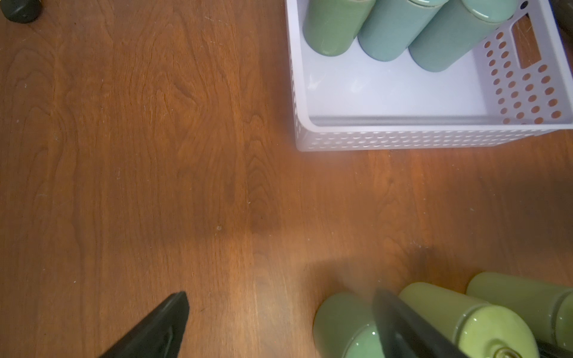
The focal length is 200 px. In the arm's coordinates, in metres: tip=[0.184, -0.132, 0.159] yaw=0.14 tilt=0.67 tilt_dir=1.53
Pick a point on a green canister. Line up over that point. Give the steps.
Green canister: pixel (466, 20)
Where the gripper would land: (265, 252)
Offset right in the picture ≈ 0.236 m
Offset up in the picture ≈ 0.258 m
Picture right, in the arm's axes = (cos(yaw), sin(yaw)) = (cos(0.14), sin(0.14)) = (0.990, 0.140)
Picture up, in the arm's axes = (-sin(yaw), cos(yaw)) = (-0.140, 0.990)
Move = offset right · picture right + offset up · picture up = 0.236 · (0.990, 0.140) + 0.258 · (-0.140, 0.990) = (0.198, 0.288) m
Goal = tip + move = (0.184, -0.132) + (0.198, 0.288) = (0.382, 0.156) m
Distance to move = √(0.198² + 0.288²) = 0.349 m
Already lined up (within 0.02 m)? 0.349 ≥ 0.02, so no
